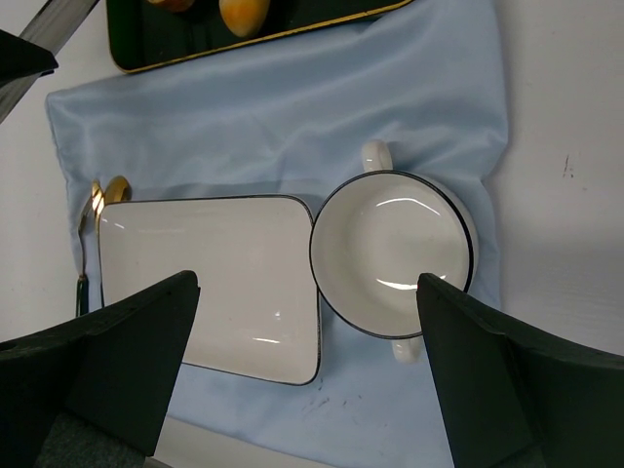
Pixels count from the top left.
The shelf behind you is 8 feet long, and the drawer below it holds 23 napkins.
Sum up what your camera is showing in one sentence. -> My gripper is over a light blue cloth set with a white rectangular dish, a two-handled white bowl and some cutlery, with part of a dark green tray at the top.
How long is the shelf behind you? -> 8 feet
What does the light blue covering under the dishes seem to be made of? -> Smooth, satin-like fabric
At what distance from the camera does the two-handled white bowl at pixel [395, 244] appear? Reply in plain English. -> That's 277 millimeters.
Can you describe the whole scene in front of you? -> A light blue cloth is spread on a white surface, with a white rectangular dish and a round white bowl with two handles on it, both dark-rimmed. Gold-coloured cutlery lies to the left of the dish, and a dark green tray with a gold rim holding rounded orange-brown items is at the top. My two dark gripper fingers show at the lower left and lower right.
